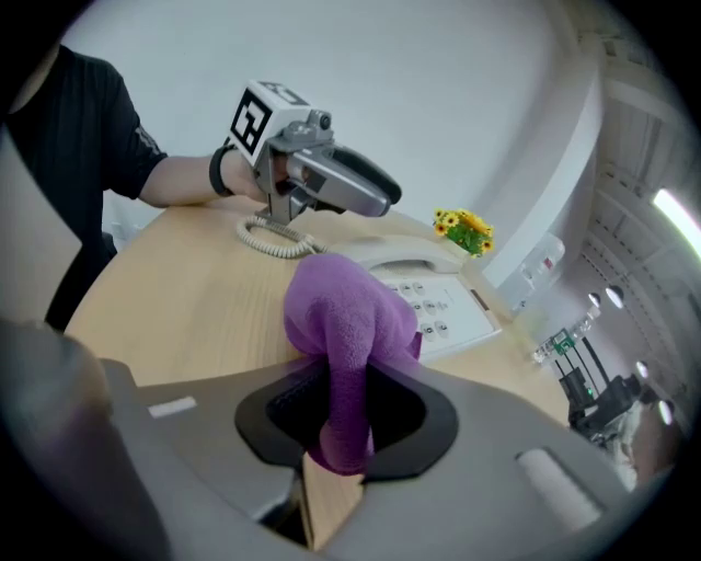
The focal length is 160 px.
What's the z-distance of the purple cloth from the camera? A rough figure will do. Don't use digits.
Four inches.

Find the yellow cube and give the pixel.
No yellow cube visible.

